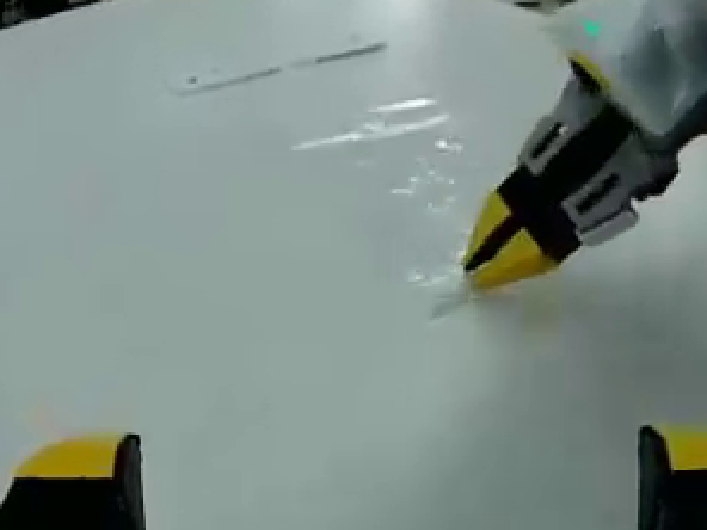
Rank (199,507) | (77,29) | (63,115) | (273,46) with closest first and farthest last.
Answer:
(199,507)
(63,115)
(273,46)
(77,29)

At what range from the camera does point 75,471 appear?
8.4 cm

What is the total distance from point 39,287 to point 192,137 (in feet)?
0.682

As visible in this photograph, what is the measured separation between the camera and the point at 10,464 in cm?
19.7

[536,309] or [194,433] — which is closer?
[194,433]

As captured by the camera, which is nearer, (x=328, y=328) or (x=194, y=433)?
(x=194, y=433)

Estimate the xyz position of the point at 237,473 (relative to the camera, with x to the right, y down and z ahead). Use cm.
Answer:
(-5.3, 9.6, 21.3)

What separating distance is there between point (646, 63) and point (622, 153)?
6.5cm

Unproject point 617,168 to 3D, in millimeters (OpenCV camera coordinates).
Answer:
(134, -47, 229)

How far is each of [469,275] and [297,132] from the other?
227 millimetres

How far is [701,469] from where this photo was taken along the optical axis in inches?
3.05

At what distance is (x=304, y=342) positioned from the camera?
27.2 cm

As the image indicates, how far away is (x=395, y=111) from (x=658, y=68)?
33.7 centimetres

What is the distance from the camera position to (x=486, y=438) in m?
0.230

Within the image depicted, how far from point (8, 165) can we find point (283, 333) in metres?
0.334

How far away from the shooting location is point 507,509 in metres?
0.201

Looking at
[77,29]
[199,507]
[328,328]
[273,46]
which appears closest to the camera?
[199,507]

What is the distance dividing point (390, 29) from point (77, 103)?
461 millimetres

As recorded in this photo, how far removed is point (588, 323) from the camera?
0.284 meters

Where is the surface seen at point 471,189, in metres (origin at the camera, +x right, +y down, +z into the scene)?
(0.093, -0.058, 0.387)

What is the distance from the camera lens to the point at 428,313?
0.951 feet

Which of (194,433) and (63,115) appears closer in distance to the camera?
(194,433)

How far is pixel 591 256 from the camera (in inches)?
12.99
